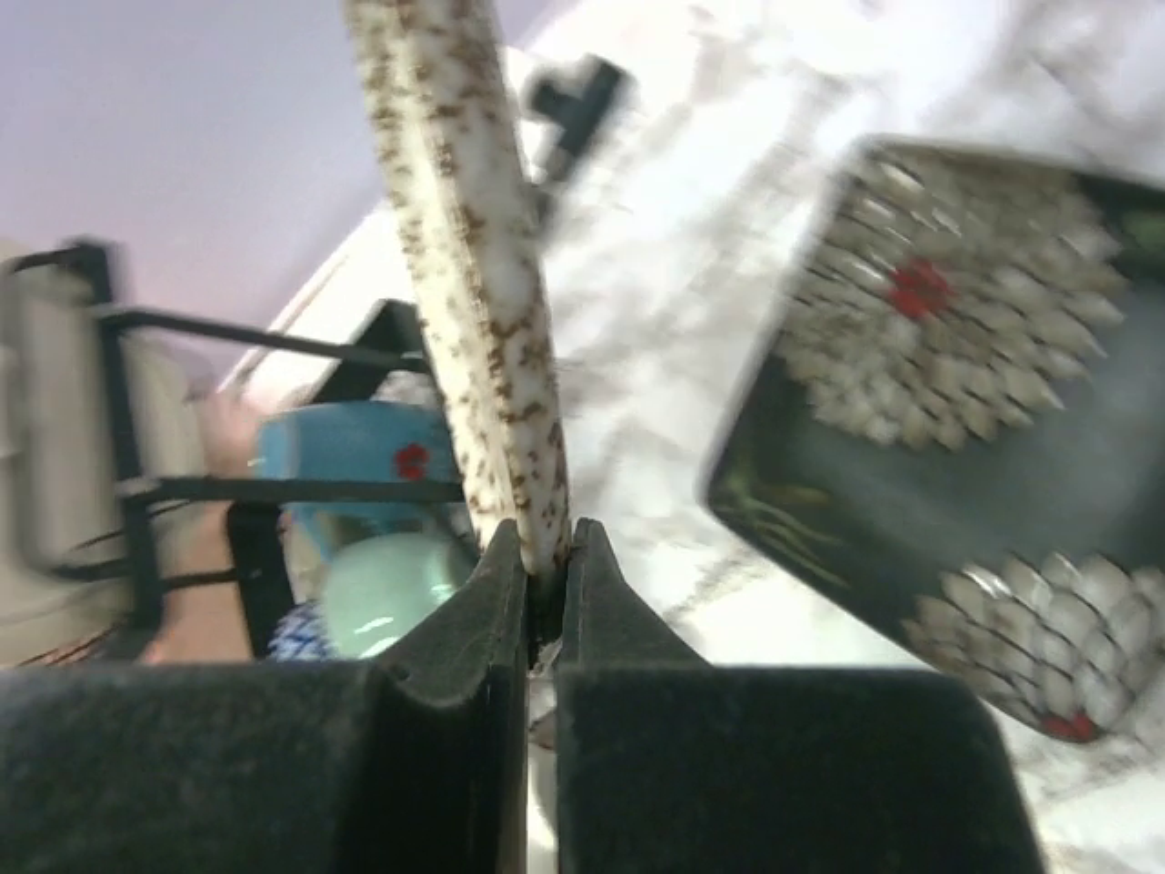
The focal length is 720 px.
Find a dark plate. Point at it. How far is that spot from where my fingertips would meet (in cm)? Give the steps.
Where the fingertips would meet: pixel (558, 535), depth ≈ 14.9 cm
Dark plate: pixel (943, 454), depth ≈ 30.0 cm
Forward = object depth − fingertip depth = 30.0 − 14.9 = 15.1 cm
Right of the fingertips ≈ 15.7 cm
Down from the fingertips ≈ -1.4 cm
Distance = √(forward² + right² + down²) = √(15.1² + 15.7² + (-1.4)²) = 21.8 cm
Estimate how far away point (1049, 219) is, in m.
0.273
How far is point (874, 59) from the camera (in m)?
0.343
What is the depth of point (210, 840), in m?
0.030
